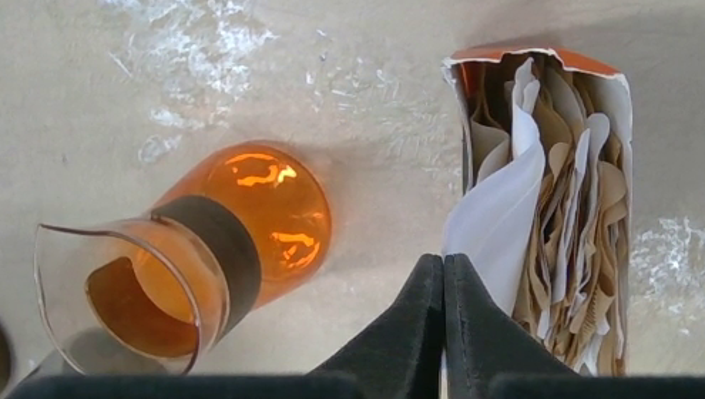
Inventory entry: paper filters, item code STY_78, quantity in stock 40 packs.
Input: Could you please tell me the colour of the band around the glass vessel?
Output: Dark grey or black
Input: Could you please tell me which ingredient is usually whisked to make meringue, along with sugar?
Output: Egg whites
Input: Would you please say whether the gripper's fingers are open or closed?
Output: Closed
Input: I'd like the distance from the camera to the spot at 277,221. (Unit: m)
Output: Estimated at 0.315 metres.
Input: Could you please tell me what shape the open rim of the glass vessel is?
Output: Round
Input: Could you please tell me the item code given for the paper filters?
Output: STY_78
